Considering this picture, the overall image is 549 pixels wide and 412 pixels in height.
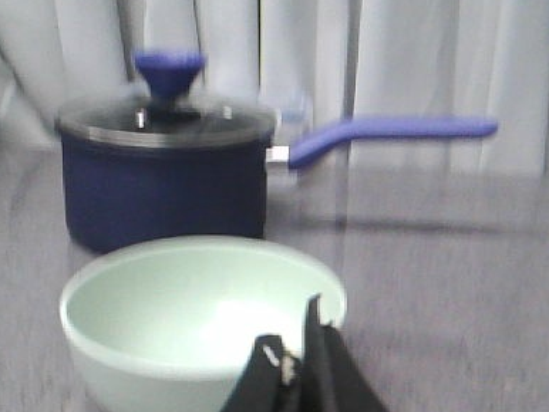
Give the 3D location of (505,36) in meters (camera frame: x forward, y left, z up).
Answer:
(0.699, -0.232, 0.170)

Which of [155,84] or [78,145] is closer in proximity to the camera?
[78,145]

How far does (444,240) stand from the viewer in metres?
0.572

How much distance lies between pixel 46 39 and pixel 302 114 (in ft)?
0.955

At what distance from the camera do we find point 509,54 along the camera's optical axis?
0.706 meters

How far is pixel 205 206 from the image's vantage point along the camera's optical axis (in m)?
0.498

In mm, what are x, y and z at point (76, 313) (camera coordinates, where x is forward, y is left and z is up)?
(329, 92, -50)

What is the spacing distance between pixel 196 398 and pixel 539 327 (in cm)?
24.8

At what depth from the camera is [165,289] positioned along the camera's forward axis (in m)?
0.394

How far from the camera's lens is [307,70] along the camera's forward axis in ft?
2.475

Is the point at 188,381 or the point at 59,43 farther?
the point at 59,43

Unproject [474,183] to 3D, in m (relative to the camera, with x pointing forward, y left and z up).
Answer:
(0.736, -0.211, 0.023)

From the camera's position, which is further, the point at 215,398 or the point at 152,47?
the point at 152,47

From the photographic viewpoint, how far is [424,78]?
0.736 meters

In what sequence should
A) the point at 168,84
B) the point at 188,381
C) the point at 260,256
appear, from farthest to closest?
1. the point at 168,84
2. the point at 260,256
3. the point at 188,381

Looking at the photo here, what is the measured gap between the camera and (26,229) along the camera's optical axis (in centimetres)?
56.3

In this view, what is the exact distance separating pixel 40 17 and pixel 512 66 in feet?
1.638

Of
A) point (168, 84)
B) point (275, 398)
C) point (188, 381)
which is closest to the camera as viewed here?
point (275, 398)

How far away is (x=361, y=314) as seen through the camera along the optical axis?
44.3 centimetres

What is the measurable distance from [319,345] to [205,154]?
385 mm

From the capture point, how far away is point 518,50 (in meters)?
0.706

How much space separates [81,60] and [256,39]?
191 mm

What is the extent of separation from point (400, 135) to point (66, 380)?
29.0 centimetres
